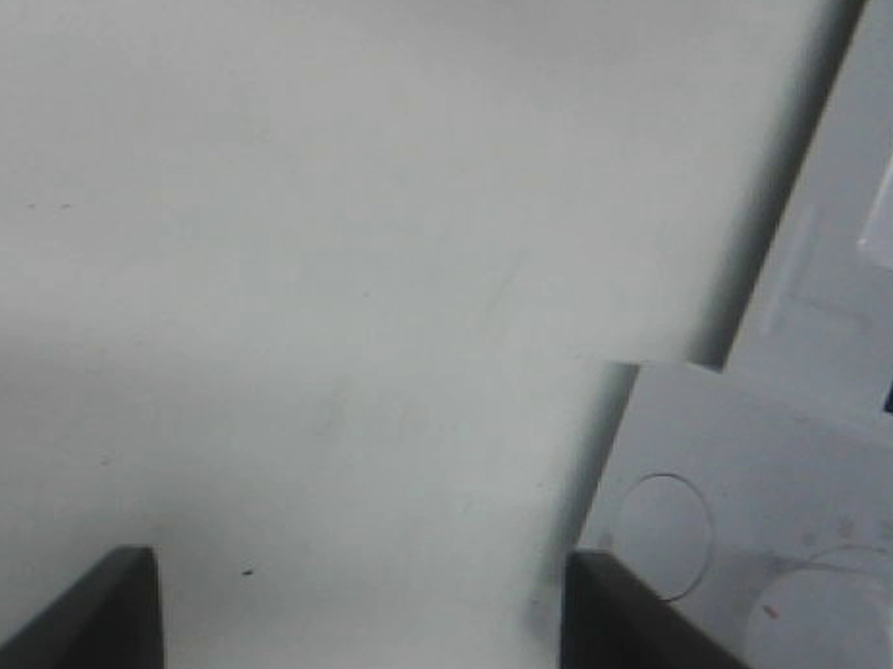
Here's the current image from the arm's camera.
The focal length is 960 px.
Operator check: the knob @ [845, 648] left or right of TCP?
Right.
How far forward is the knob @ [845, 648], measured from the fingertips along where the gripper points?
76 millimeters.
